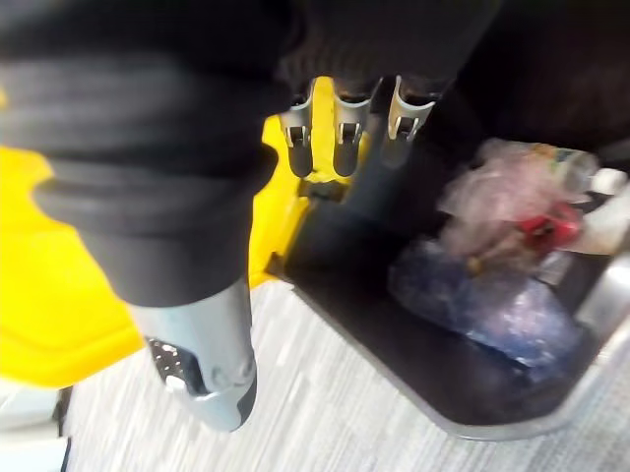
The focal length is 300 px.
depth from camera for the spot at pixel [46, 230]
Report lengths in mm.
About 186 millimeters
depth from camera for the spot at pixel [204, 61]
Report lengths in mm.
About 40 millimeters
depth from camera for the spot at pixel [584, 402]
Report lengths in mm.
About 145 millimeters
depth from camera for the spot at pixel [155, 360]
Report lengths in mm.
About 65 millimeters
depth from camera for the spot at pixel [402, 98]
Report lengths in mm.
About 139 millimeters
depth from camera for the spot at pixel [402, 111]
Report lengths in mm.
About 151 millimeters
